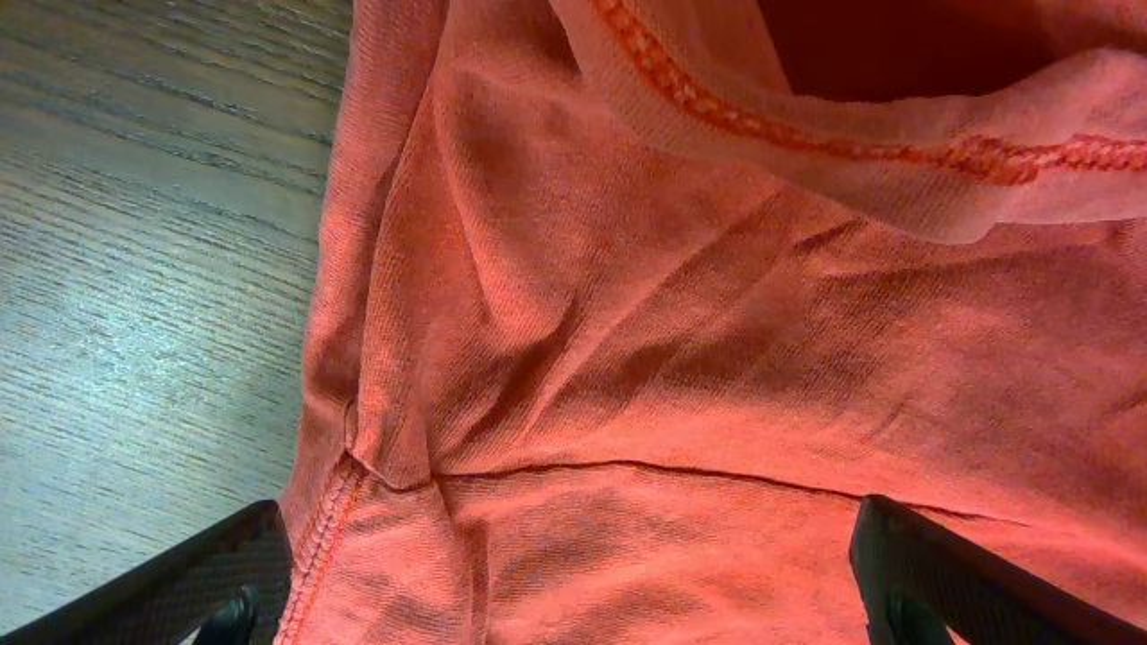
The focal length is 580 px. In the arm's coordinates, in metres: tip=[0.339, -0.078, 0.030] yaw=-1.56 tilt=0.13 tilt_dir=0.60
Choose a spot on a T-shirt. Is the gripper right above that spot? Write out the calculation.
T-shirt: pixel (719, 359)
Going straight down, the gripper lands at: (579, 446)
Offset right in the image ≈ 0.027 m
Offset up in the image ≈ 0.020 m
Image right, in the arm's axes = (cos(yaw), sin(yaw)) = (cos(-1.56), sin(-1.56)) = (0.011, -1.000)
Image up, in the arm's axes = (-sin(yaw), cos(yaw)) = (1.000, 0.011)
Move = offset right * image right + offset up * image up = 0.027 * (0.011, -1.000) + 0.020 * (1.000, 0.011) = (0.020, -0.027) m
Goal = tip + move = (0.339, -0.078) + (0.020, -0.027) = (0.359, -0.105) m
Length of the move = sqrt(0.020^2 + (-0.027)^2) = 0.034 m
Lined up (within 0.02 m)? 0.034 >= 0.02, so no
